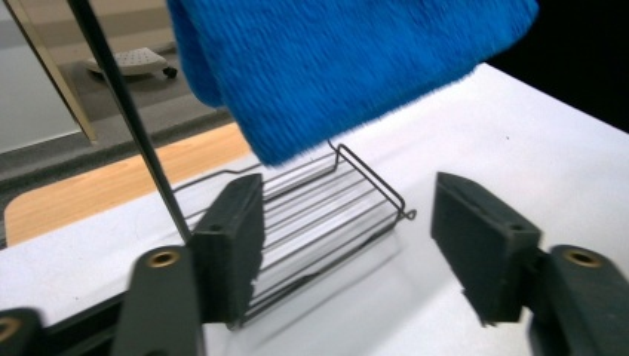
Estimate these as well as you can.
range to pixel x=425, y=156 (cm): 44.8
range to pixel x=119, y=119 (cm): 139.8
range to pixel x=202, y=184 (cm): 38.6
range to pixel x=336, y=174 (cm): 41.1
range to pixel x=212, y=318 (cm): 7.3
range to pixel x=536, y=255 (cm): 6.8
